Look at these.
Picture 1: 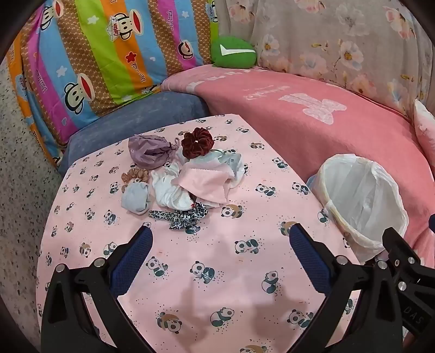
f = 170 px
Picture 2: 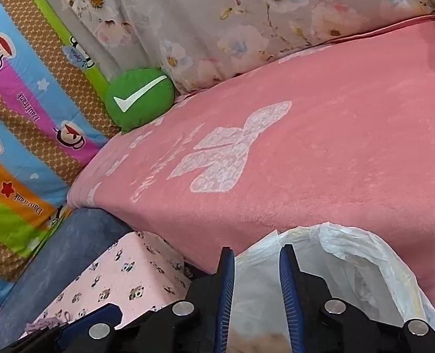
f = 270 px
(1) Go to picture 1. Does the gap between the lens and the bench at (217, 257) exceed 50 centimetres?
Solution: no
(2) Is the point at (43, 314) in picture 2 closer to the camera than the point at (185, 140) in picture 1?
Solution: no
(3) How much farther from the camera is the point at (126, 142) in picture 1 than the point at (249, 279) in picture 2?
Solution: 14.4 centimetres
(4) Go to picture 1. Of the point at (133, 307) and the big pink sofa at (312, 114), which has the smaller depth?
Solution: the point at (133, 307)
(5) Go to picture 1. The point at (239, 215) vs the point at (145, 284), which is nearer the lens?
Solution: the point at (145, 284)
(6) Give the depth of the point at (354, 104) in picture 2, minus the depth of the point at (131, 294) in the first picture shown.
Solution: 23.2 centimetres
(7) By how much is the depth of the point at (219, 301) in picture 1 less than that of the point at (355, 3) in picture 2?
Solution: 42.4 centimetres
